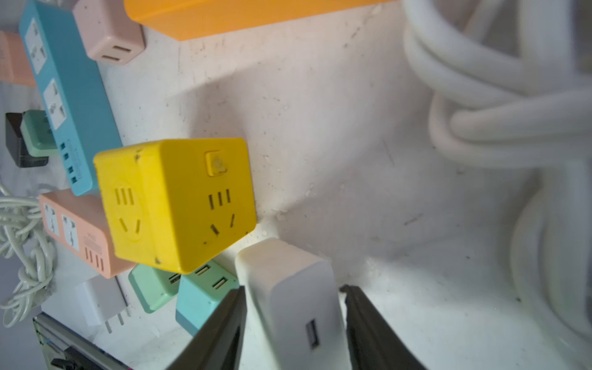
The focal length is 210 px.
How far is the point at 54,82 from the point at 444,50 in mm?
282

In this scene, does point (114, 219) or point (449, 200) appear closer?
point (449, 200)

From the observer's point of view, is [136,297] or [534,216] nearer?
[534,216]

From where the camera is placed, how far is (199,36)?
13.2 centimetres

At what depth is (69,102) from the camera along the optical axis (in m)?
0.18

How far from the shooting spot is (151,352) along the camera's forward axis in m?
0.26

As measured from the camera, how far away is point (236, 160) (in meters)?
0.12

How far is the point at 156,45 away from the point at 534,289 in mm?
257

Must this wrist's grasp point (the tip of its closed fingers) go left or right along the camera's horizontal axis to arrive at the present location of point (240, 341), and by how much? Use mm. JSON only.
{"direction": "left", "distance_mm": 23}

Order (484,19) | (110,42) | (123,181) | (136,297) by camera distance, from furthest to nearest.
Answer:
(136,297), (110,42), (123,181), (484,19)

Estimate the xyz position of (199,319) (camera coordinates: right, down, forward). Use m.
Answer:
(-0.070, 0.096, 0.155)

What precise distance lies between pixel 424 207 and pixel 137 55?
0.757 feet

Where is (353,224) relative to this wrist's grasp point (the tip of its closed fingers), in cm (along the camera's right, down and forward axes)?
(3.3, -2.8, 1.9)

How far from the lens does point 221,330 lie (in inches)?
2.78

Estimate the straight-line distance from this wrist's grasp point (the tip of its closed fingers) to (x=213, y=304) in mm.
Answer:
81

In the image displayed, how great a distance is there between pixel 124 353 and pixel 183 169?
0.36 m

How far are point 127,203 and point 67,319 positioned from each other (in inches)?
20.20

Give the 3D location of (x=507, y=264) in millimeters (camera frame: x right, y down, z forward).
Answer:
(92, 33, 88)

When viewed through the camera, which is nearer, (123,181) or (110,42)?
(123,181)

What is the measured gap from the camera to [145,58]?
16.7 centimetres

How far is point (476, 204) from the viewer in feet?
0.29

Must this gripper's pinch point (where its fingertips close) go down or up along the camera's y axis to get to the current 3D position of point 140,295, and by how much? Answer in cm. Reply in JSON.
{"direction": "down", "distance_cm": 4.5}

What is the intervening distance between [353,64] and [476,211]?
8.2 cm

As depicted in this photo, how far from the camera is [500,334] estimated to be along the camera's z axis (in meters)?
0.09

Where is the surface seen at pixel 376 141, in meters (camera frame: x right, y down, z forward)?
(0.041, -0.018, 0.102)

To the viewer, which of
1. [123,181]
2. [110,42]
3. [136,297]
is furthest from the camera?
[136,297]

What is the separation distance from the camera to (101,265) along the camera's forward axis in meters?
0.20
